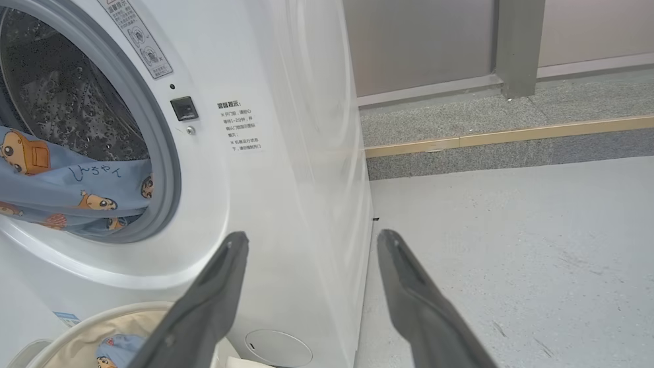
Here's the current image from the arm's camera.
(1) How far away does the spot at (436, 106) sit from the point where this was shot in cm? Round it.
Solution: approx. 109 centimeters
(2) Is the spot at (627, 354) nearer than 100 centimeters to the camera or not?
Solution: yes
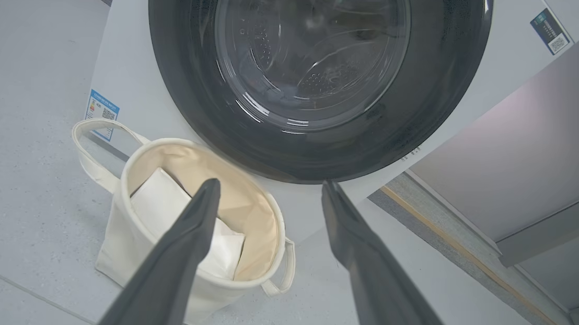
(3) How far away does the spot at (457, 320) sit from the point where this was shot in cm? Round it.
Solution: approx. 110 centimeters
(4) Is the spot at (559, 202) nearer than 60 centimeters to the camera or not?
Solution: no
